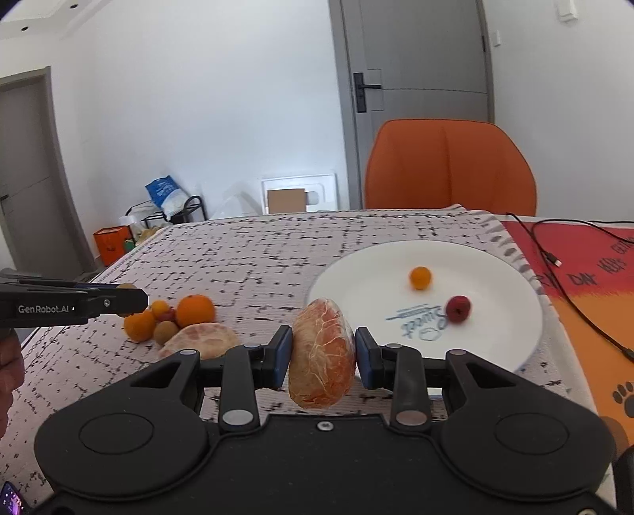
- the point at column 567, row 362 vs the peeled segment at column 322, row 357 nearer: The peeled segment at column 322, row 357.
- the point at column 414, row 74 depth value: 1341 mm.
- more distant of the point at column 417, row 170 / the point at column 151, row 133: The point at column 151, row 133.
- the point at column 567, row 362 to the peeled segment at column 322, row 357 dist: 215 mm.
- the point at column 245, row 473 depth: 40 mm.
- distance from camera to the point at column 87, row 233: 2095 mm.
- camera depth of the point at column 301, row 436: 52 mm.
